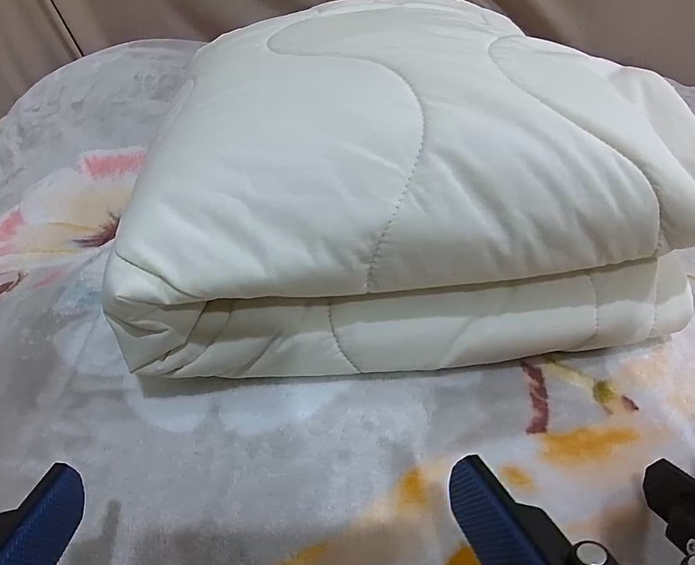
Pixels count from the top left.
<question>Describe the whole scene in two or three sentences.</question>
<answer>A thick off-white quilt with curved stitching lies neatly folded on a plush grey blanket printed with flowers in pink, yellow and orange tones. Behind it is a plain brownish surface. Dark gripper parts with blue pads show along the bottom of the view.</answer>
<question>What's the camera depth reading for the flowered blanket at (265, 441) in m?</question>
<answer>0.150 m</answer>
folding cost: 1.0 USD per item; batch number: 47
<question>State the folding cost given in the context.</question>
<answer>1.0 USD per item</answer>
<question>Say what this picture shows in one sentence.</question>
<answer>A folded white quilt rests on a soft grey blanket with a floral pattern, with parts of a gripper visible along the bottom edge.</answer>
